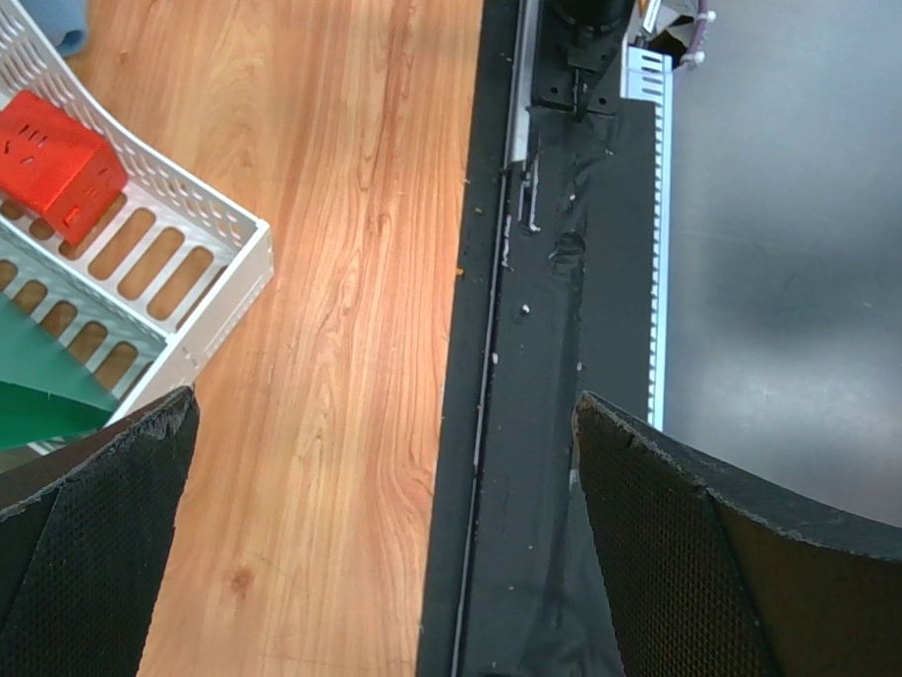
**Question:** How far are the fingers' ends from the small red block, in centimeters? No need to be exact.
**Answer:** 32 centimetres.

